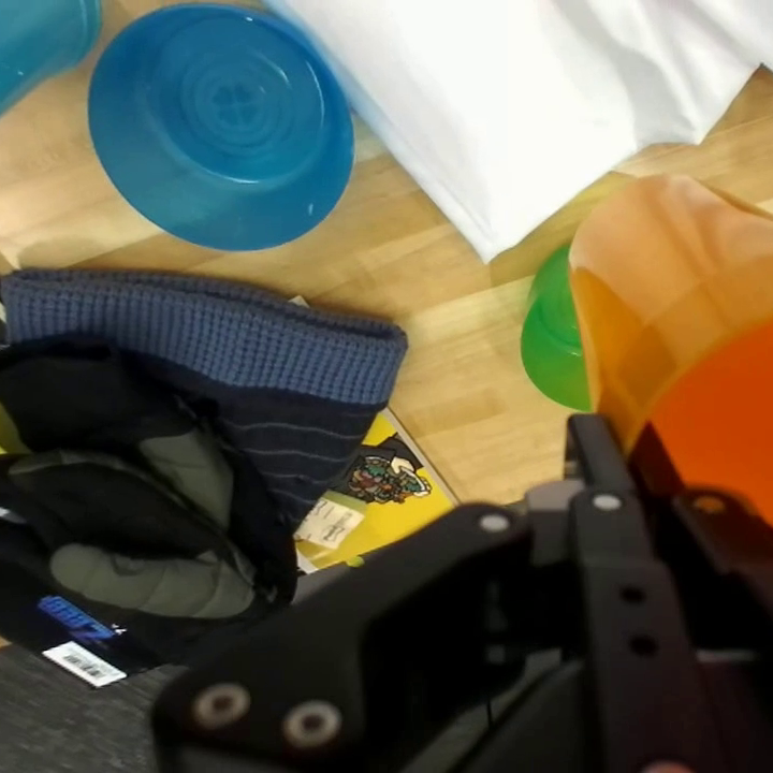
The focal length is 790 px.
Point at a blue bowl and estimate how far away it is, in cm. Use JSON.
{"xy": [218, 111], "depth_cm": 39.8}
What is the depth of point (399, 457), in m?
0.553
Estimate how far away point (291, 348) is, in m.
0.447
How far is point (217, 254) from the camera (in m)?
0.451
